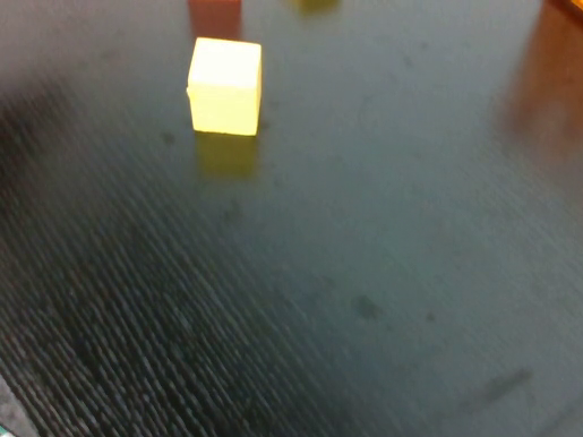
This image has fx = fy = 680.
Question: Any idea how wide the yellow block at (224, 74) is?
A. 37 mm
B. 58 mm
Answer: A. 37 mm

